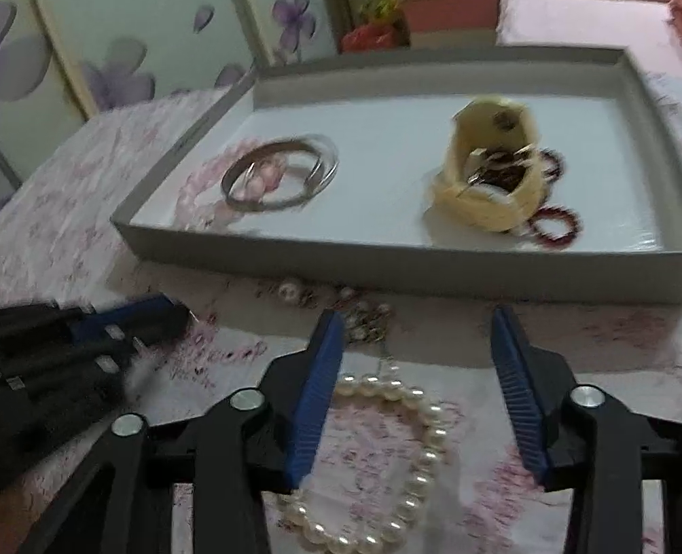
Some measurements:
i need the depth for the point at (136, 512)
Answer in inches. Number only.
2.3
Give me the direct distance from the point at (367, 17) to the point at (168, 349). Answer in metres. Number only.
2.055
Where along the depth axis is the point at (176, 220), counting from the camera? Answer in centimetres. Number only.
27.4
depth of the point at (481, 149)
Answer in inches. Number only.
8.5
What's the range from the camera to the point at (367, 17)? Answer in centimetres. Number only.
178.2
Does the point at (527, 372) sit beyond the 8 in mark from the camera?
No.
